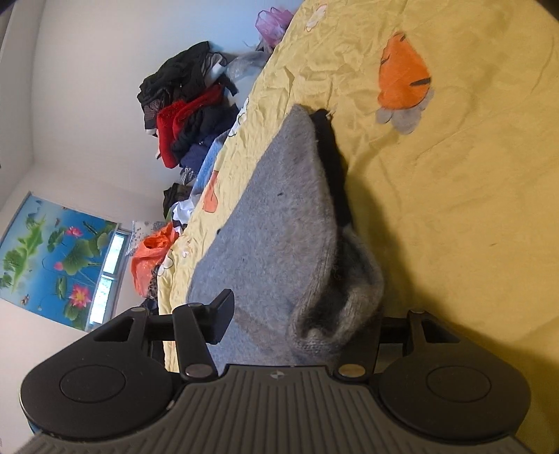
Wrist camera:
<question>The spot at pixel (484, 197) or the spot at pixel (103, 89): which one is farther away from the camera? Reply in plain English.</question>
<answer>I think the spot at pixel (103, 89).</answer>
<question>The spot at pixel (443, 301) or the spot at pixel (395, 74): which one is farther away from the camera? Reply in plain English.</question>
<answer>I think the spot at pixel (395, 74).</answer>
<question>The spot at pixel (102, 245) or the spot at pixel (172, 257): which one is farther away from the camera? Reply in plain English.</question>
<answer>I think the spot at pixel (102, 245).</answer>
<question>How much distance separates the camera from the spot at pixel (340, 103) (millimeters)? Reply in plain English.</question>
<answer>Somewhere near 201 mm.</answer>
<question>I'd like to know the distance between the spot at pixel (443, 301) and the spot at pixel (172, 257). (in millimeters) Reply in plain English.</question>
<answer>I'd say 863 mm.</answer>
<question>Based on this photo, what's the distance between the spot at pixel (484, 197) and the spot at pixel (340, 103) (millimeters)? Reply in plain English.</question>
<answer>It's about 157 mm.</answer>
